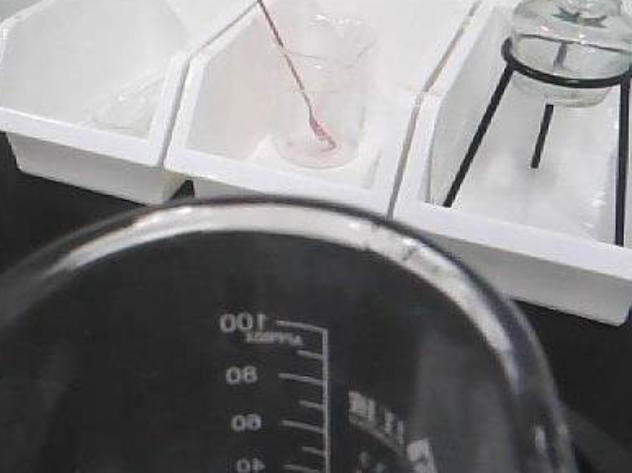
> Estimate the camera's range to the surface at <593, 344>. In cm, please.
About 49.7 centimetres from the camera.
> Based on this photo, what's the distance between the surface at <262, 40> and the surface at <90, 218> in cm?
I get 18.7 centimetres.
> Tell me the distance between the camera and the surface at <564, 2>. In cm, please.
I'd estimate 50.3 centimetres.
